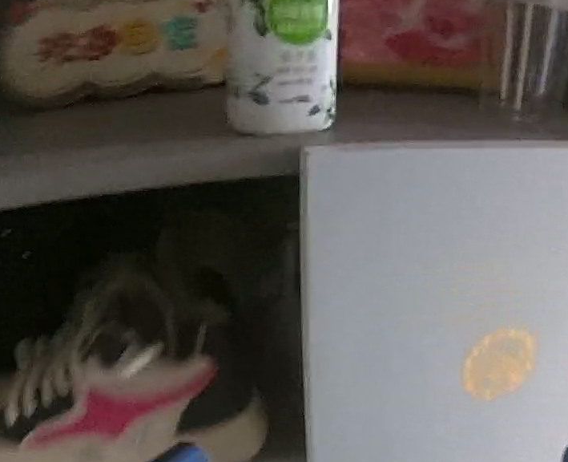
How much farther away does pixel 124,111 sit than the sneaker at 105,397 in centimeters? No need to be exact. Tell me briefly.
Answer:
Around 7 centimeters deeper.
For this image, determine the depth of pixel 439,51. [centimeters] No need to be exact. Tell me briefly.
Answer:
Estimated at 48 centimeters.
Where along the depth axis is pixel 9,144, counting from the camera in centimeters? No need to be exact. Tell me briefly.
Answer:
Roughly 37 centimeters from the viewpoint.
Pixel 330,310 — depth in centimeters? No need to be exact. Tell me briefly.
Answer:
34 centimeters.
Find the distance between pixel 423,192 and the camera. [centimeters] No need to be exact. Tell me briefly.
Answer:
Close to 32 centimeters.
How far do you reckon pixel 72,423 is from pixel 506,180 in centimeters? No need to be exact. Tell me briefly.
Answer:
Looks like 31 centimeters.
